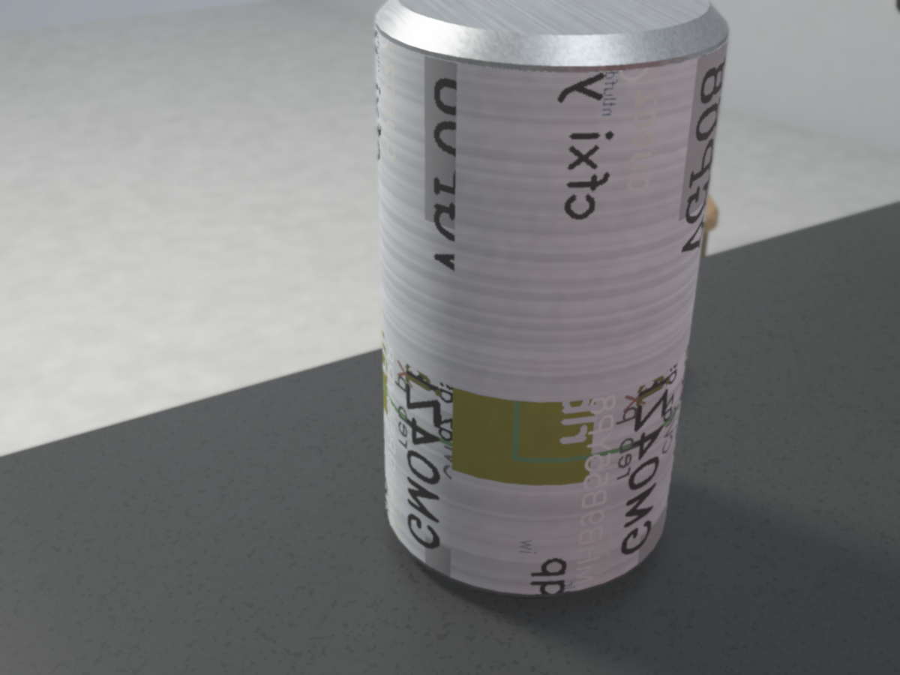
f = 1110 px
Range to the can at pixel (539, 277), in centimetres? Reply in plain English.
Its depth is about 19.9 cm.
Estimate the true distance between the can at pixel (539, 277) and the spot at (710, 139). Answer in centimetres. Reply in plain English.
Somewhere around 4.2 cm.
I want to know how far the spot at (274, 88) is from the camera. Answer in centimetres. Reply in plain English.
I'd say 360.1 cm.
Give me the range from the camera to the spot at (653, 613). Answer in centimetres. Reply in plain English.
Around 23.8 cm.
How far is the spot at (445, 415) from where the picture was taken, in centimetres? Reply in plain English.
About 22.1 cm from the camera.
